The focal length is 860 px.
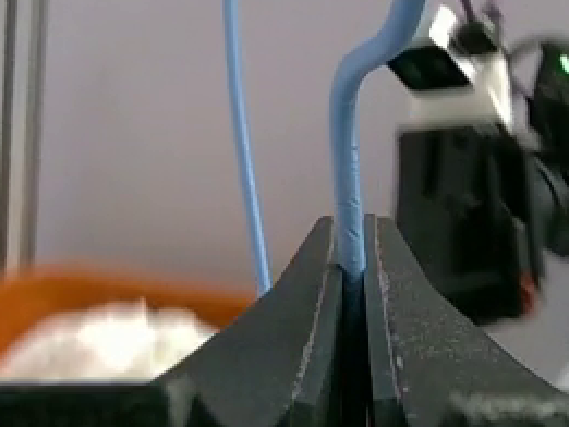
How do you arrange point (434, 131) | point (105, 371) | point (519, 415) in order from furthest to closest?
point (105, 371), point (434, 131), point (519, 415)

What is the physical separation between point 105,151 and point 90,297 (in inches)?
6.14

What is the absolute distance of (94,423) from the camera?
35mm

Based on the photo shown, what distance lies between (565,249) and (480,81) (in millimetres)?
117

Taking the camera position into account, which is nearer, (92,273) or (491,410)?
(491,410)

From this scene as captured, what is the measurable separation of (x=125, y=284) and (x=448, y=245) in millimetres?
492

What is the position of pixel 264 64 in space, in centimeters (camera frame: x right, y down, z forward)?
(-1.9, -14.7, 83.9)

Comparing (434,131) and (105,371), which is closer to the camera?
(434,131)

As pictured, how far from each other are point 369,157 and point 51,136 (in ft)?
1.097

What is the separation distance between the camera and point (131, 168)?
0.915m

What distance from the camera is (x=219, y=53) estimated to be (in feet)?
2.788

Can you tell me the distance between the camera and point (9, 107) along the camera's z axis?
0.801 m

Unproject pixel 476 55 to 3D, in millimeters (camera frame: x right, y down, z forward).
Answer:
(98, -81, 427)

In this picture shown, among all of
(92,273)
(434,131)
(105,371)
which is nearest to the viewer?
(434,131)

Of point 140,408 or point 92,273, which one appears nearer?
point 140,408

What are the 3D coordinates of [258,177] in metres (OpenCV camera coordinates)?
(-0.026, -0.038, 0.889)

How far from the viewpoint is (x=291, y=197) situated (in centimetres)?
89.1

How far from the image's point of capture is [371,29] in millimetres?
804

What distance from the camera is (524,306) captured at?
0.423m

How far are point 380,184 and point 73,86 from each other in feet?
1.081

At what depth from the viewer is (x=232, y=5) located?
0.805 m

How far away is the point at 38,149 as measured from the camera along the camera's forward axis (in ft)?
2.740

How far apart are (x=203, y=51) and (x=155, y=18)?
0.057 m
